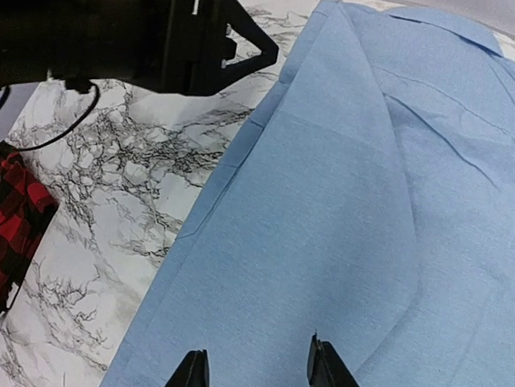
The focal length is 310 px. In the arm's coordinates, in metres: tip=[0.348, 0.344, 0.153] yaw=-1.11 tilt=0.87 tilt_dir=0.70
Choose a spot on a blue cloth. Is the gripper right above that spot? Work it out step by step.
Blue cloth: at (367, 216)
Where the gripper would land: (299, 340)
Error right in the image ≈ 0.059 m
Error up in the image ≈ 0.092 m
Image right, in the arm's axes = (cos(yaw), sin(yaw)) = (cos(-1.11), sin(-1.11)) = (0.445, -0.896)
Image up, in the arm's axes = (-sin(yaw), cos(yaw)) = (0.896, 0.445)
Move = error right × image right + error up × image up = 0.059 × (0.445, -0.896) + 0.092 × (0.896, 0.445) = (0.109, -0.012) m
Target = tip + move = (0.348, 0.344) + (0.109, -0.012) = (0.457, 0.332) m
Distance to move = √(0.109² + (-0.012)²) = 0.110 m
Lined up (within 0.02 m)? 0.110 ≥ 0.02, so no
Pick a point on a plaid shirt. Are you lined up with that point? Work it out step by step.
Plaid shirt: at (12, 209)
Where the gripper would land: (299, 340)
Error right in the image ≈ -0.359 m
Error up in the image ≈ 0.139 m
Image right, in the arm's axes = (cos(yaw), sin(yaw)) = (cos(-1.11), sin(-1.11)) = (0.445, -0.896)
Image up, in the arm's axes = (-sin(yaw), cos(yaw)) = (0.896, 0.445)
Move = error right × image right + error up × image up = -0.359 × (0.445, -0.896) + 0.139 × (0.896, 0.445) = (-0.035, 0.384) m
Target = tip + move = (0.348, 0.344) + (-0.035, 0.384) = (0.313, 0.728) m
Distance to move = √((-0.035)² + 0.384²) = 0.386 m
Lined up (within 0.02 m)? 0.386 ≥ 0.02, so no
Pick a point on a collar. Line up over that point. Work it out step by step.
Collar: at (463, 27)
Where the gripper would land: (299, 340)
Error right in the image ≈ 0.221 m
Error up in the image ≈ 0.289 m
Image right, in the arm's axes = (cos(yaw), sin(yaw)) = (cos(-1.11), sin(-1.11)) = (0.445, -0.896)
Image up, in the arm's axes = (-sin(yaw), cos(yaw)) = (0.896, 0.445)
Move = error right × image right + error up × image up = 0.221 × (0.445, -0.896) + 0.289 × (0.896, 0.445) = (0.357, -0.069) m
Target = tip + move = (0.348, 0.344) + (0.357, -0.069) = (0.705, 0.275) m
Distance to move = √(0.357² + (-0.069)²) = 0.364 m
Already lined up (within 0.02 m)? 0.364 ≥ 0.02, so no
